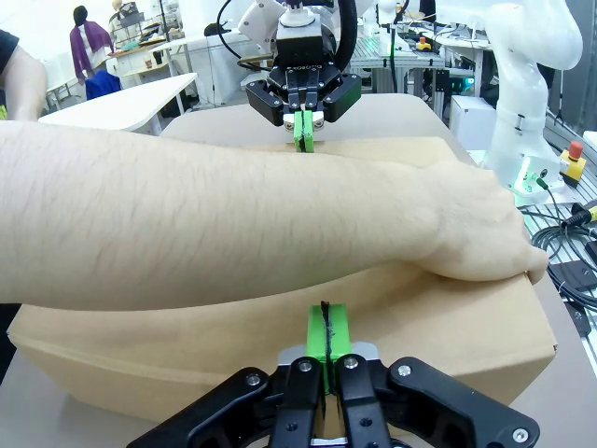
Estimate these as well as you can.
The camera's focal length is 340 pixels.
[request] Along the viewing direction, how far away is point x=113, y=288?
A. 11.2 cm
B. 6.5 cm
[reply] A
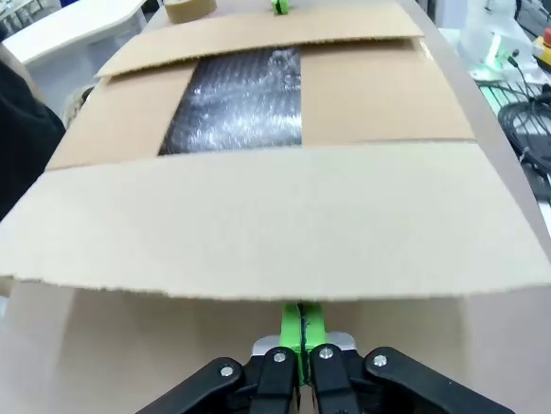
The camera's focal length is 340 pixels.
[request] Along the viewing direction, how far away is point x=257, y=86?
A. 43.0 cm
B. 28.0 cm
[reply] B
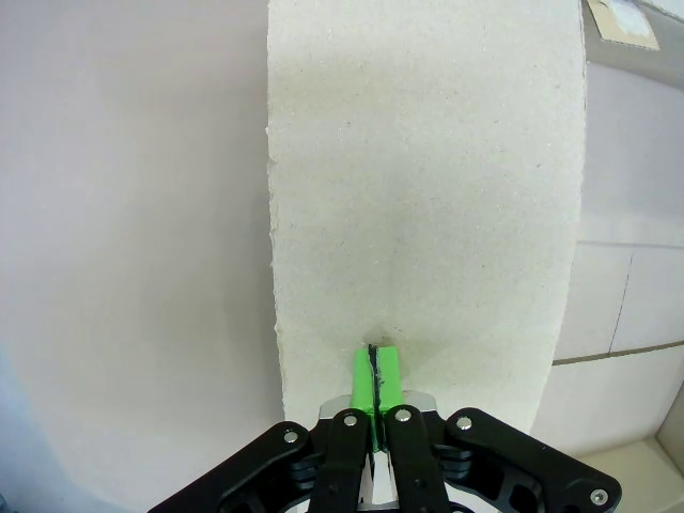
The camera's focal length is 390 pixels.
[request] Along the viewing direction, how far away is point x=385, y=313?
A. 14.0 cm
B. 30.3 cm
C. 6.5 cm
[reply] A
